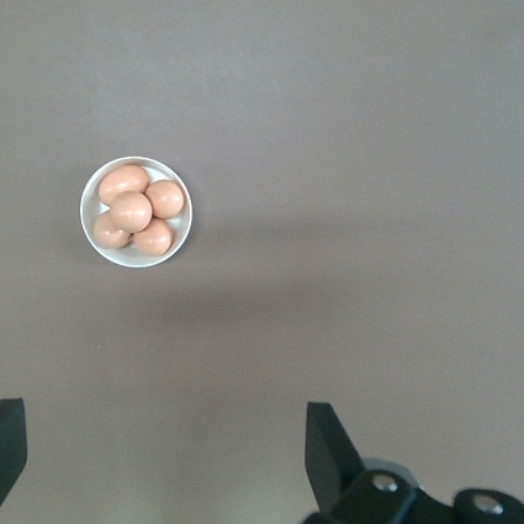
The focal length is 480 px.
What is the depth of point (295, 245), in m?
0.563
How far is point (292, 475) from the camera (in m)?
0.624
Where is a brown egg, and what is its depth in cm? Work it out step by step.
Pixel: (130, 176)
Edges: (99, 192), (147, 173)
Size in pixels = √((147 - 99)² + (192 - 173)²) = 52 px
True size ≈ 5.6 cm
Distance from the camera = focal length × true size / size in pixels = 480 × 5.6 / 52 = 51.7 cm
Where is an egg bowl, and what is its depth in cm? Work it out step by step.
Pixel: (91, 207)
Edges: (80, 212), (191, 212)
Size in pixels = 191 - 80 = 111 px
True size ≈ 12.1 cm
Distance from the camera = focal length × true size / size in pixels = 480 × 12.1 / 111 = 52.3 cm
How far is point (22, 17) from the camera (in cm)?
51.4
